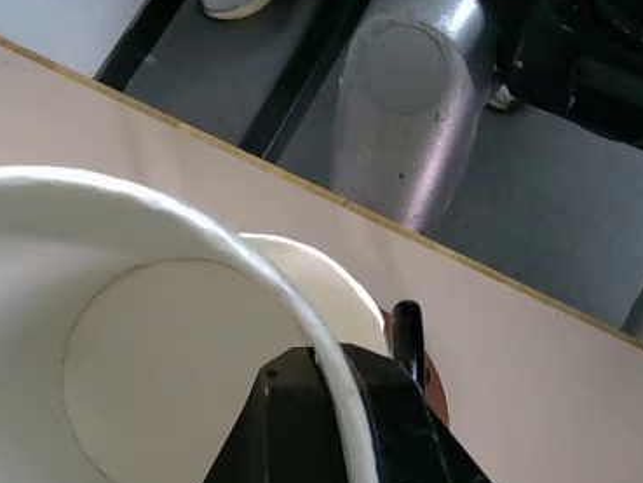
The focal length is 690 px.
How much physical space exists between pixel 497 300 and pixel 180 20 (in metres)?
1.014

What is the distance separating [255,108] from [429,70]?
715 millimetres

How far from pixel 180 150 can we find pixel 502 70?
22.9 cm

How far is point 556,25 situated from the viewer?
41.0 centimetres

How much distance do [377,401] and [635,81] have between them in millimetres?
389

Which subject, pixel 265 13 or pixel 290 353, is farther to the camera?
pixel 265 13

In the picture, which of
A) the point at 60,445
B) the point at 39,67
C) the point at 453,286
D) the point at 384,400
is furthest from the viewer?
the point at 39,67

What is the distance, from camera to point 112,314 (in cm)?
12.6

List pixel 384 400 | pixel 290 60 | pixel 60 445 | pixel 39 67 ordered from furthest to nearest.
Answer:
pixel 290 60 → pixel 39 67 → pixel 60 445 → pixel 384 400

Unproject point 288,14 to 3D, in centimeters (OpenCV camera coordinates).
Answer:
(-5.6, -35.9, 113.5)

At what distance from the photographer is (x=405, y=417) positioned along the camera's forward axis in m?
0.069

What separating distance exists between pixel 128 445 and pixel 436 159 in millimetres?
339

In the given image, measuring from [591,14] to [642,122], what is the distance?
68mm

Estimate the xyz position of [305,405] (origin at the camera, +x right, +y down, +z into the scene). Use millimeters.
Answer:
(-2, 17, 70)

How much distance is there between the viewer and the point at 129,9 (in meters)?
1.039

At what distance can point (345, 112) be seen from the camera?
0.449 m

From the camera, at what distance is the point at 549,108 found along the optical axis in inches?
17.88

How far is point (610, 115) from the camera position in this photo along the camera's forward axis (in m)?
0.427

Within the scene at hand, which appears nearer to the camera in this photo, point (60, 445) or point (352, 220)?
point (60, 445)

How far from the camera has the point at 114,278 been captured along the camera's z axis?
123mm

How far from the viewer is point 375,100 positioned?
42.5 cm

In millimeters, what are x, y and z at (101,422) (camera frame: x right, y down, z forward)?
(-44, 36, 132)
